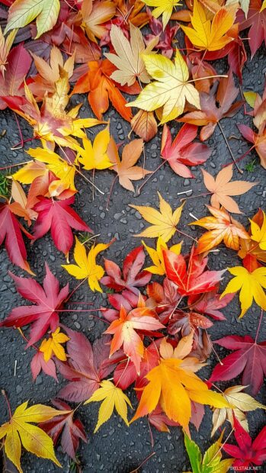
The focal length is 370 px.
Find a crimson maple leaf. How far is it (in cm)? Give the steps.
Position in the image: (84, 366)
Edges: (75, 401), (88, 339)
Size in the image = sqrt((88 - 75)^2 + (401 - 339)^2) = 63 px
Physical size ≈ 8.4 cm
Distance from the camera = focal length * physical size / size in the image = 370 * 8.4 / 63 = 49.3 cm
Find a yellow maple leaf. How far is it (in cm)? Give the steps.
Position in the image: (176, 387)
Edges: (130, 423), (197, 360)
Size in the image = sqrt((197 - 130)^2 + (423 - 360)^2) = 92 px
Physical size ≈ 10.8 cm
Distance from the camera = focal length * physical size / size in the image = 370 * 10.8 / 92 = 43.4 cm
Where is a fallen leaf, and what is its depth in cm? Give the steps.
Position in the image: (167, 87)
Edges: (166, 57), (168, 120)
Size in the image = sqrt((168 - 166)^2 + (120 - 57)^2) = 63 px
Physical size ≈ 7.9 cm
Distance from the camera = focal length * physical size / size in the image = 370 * 7.9 / 63 = 46.4 cm
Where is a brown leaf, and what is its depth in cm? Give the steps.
Position in the image: (225, 189)
Edges: (201, 169), (241, 212)
Size in the image = sqrt((241 - 201)^2 + (212 - 169)^2) = 59 px
Physical size ≈ 8.0 cm
Distance from the camera = focal length * physical size / size in the image = 370 * 8.0 / 59 = 50.2 cm
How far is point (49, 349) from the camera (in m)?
0.496
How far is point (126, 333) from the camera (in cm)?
46.4
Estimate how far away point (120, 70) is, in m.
0.472
